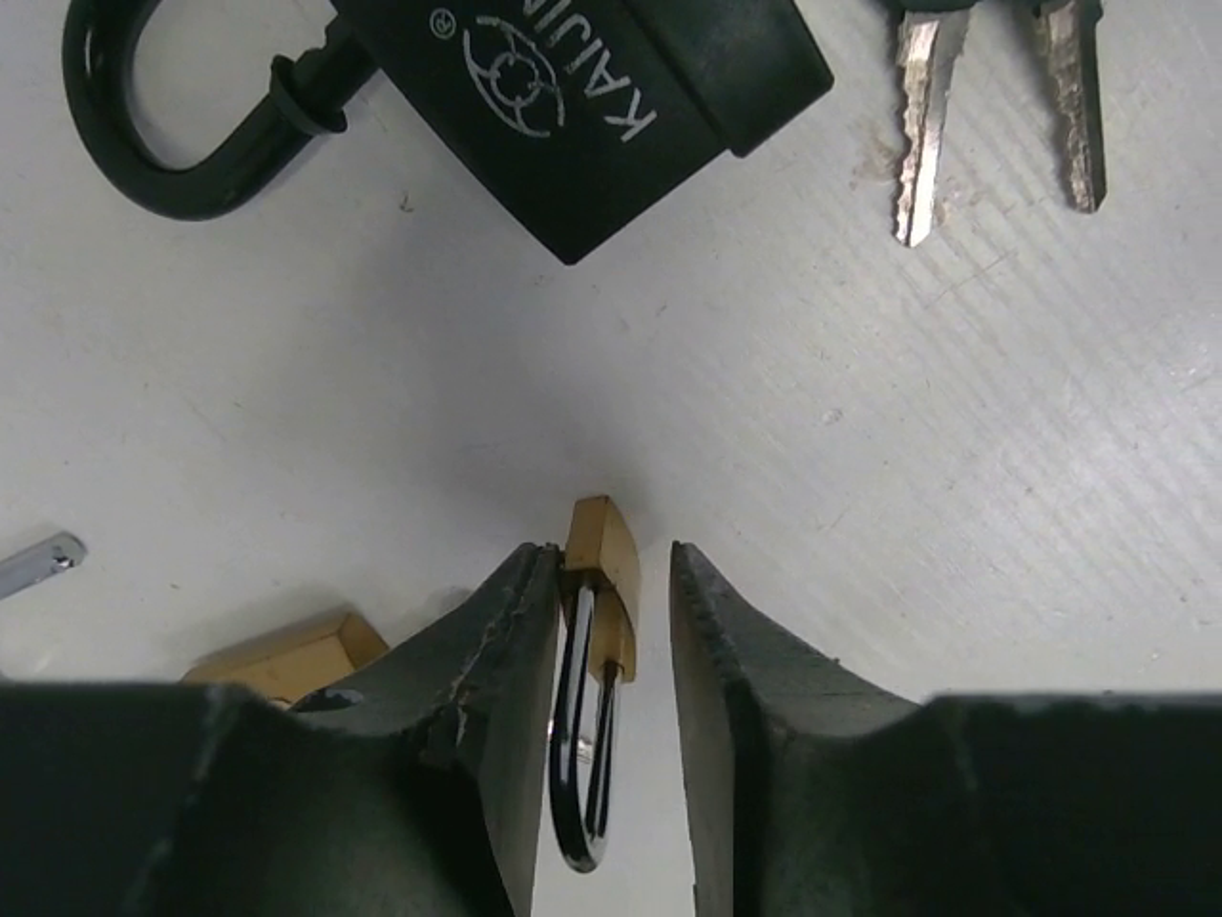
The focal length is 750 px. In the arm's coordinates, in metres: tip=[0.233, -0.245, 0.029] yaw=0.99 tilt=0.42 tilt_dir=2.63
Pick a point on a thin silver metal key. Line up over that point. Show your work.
Thin silver metal key: pixel (1072, 27)
Spot straight below the gripper: (612, 556)
Gap right in the picture ≈ 0.069 m
Gap up in the picture ≈ 0.092 m
Picture right, in the arm's axes = (cos(yaw), sin(yaw)) = (cos(0.99), sin(0.99)) = (0.549, 0.836)
Picture up, in the arm's axes = (-sin(yaw), cos(yaw)) = (-0.836, 0.549)
Move = gap right · picture right + gap up · picture up = 0.069 · (0.549, 0.836) + 0.092 · (-0.836, 0.549) = (-0.039, 0.108) m
Goal = tip + move = (0.233, -0.245) + (-0.039, 0.108) = (0.194, -0.137) m
Length of the move = √((-0.039)² + 0.108²) = 0.115 m
Already lined up (within 0.02 m)? 0.115 ≥ 0.02, so no
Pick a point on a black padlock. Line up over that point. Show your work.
Black padlock: pixel (583, 106)
Spot straight below the gripper: (612, 556)
Gap right in the picture ≈ -0.003 m
Gap up in the picture ≈ 0.082 m
Picture right, in the arm's axes = (cos(yaw), sin(yaw)) = (cos(0.99), sin(0.99)) = (0.549, 0.836)
Picture up, in the arm's axes = (-sin(yaw), cos(yaw)) = (-0.836, 0.549)
Move = gap right · picture right + gap up · picture up = -0.003 · (0.549, 0.836) + 0.082 · (-0.836, 0.549) = (-0.070, 0.043) m
Goal = tip + move = (0.233, -0.245) + (-0.070, 0.043) = (0.163, -0.202) m
Length of the move = √((-0.070)² + 0.043²) = 0.082 m
Already lined up (within 0.02 m)? 0.082 ≥ 0.02, so no
